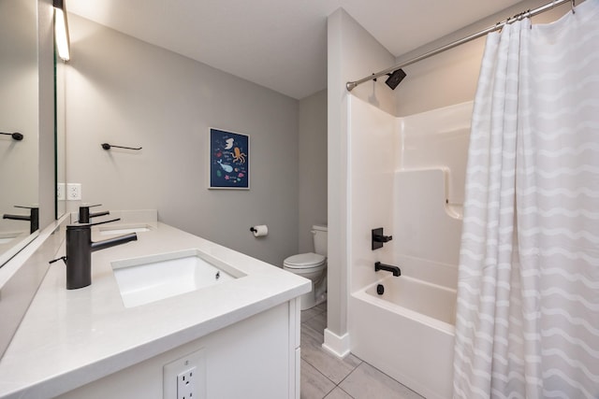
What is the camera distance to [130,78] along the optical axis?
5.71 feet

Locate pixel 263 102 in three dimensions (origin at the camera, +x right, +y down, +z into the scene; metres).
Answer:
(-0.40, -1.07, 2.53)

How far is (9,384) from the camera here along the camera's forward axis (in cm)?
30

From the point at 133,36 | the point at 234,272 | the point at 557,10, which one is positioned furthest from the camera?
the point at 133,36

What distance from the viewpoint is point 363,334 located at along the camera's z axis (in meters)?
1.44

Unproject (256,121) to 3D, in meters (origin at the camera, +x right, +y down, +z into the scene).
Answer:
(-0.46, -0.84, 2.46)

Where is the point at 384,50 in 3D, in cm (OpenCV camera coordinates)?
(70, -123, 189)

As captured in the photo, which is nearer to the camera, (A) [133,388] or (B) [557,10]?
(A) [133,388]

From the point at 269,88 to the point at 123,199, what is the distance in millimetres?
1800

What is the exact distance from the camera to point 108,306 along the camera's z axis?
0.51 meters

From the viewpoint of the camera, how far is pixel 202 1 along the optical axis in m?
1.45

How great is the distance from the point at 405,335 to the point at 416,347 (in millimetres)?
67

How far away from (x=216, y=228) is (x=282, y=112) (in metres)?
1.52

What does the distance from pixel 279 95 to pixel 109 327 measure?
2.67m

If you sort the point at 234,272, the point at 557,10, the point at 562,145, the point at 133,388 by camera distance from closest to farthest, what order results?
the point at 133,388, the point at 234,272, the point at 562,145, the point at 557,10

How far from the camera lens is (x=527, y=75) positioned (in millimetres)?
978

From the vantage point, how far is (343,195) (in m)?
1.49

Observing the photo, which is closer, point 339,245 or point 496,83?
point 496,83

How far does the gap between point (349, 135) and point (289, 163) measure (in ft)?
4.49

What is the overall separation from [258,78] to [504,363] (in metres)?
2.72

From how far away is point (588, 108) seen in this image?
86cm

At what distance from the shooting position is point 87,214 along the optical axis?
103 centimetres

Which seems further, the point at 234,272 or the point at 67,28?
the point at 67,28
